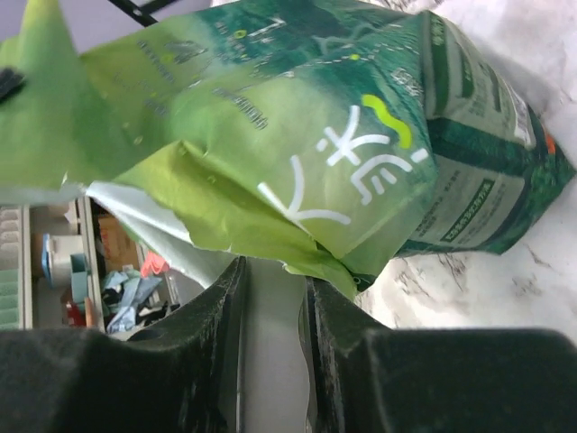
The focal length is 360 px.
I'd like the distance from the camera to pixel (81, 207). [centimeters] Tell me briefly. -> Its depth is about 227.1 centimetres.
What distance separates pixel (211, 268) from pixel (483, 253) in centimeters? Tell me briefly. -> The distance is about 17.2 centimetres.
Range to pixel (21, 78) in centimeters? Tell me briefly. -> It's roughly 12.1 centimetres from the lens.
